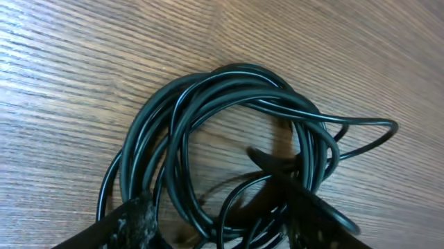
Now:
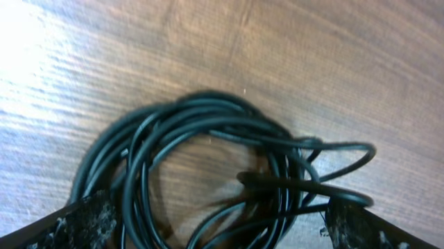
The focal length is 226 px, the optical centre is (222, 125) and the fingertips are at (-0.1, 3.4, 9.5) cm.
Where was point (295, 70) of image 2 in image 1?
[277, 48]
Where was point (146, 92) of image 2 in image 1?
[118, 70]
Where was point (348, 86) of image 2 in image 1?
[331, 65]
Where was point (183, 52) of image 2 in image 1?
[157, 27]
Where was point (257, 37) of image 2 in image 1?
[236, 12]
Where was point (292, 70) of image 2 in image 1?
[274, 48]
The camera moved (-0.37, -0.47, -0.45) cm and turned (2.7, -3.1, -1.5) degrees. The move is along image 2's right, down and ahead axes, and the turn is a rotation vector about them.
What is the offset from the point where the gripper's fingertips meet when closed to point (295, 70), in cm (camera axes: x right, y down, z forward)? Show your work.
Match in image 1: (277, 48)
Lens distortion: small
Corrected for the turn = (277, 48) rotated by (-2.7, 3.1, 1.5) degrees = (291, 60)
Parallax in y = 60 - 70 = -10 px
Pixels from centre = 60 - 125 = -65 px
Depth = (focal length * move down - pixels from centre * move ahead) / parallax = (226 * (-0.47) - (-65) * (-0.45)) / (-10) = (-106.22 - 29.25) / (-10) = -135.47 / (-10) = 13.5 cm
Right of the camera = (x - centre x) * depth / focal length = (295 - 222) * 13.5 / 226 = 4.4 cm
Down from the camera = (y - centre y) * depth / focal length = (70 - 125) * 13.5 / 226 = -3.3 cm
From the fingertips = (right, down, depth) - fingertips = (4.4, -3.3, 13.5) - (-0.1, 3.4, 9.5) = (4.5, -6.7, 4.0) cm
If I closed now, would that point be between the fingertips? no
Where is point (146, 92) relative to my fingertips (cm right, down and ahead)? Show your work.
Match in image 1: (118, 70)
Lens distortion: small
Corrected for the turn = (118, 70) rotated by (-2.7, 3.1, 1.5) degrees = (135, 80)
Parallax in y = 80 - 92 = -12 px
Pixels from centre = 80 - 125 = -45 px
Depth = (focal length * move down - pixels from centre * move ahead) / parallax = (226 * (-0.47) - (-45) * (-0.45)) / (-12) = (-106.22 - 20.25) / (-12) = -126.47 / (-12) = 10.5 cm
Right of the camera = (x - centre x) * depth / focal length = (146 - 222) * 10.5 / 226 = -3.5 cm
Down from the camera = (y - centre y) * depth / focal length = (92 - 125) * 10.5 / 226 = -1.5 cm
From the fingertips = (right, down, depth) - fingertips = (-3.5, -1.5, 10.5) - (-0.1, 3.4, 9.5) = (-3.4, -4.9, 1.0) cm
If I closed now, would that point be between the fingertips? no
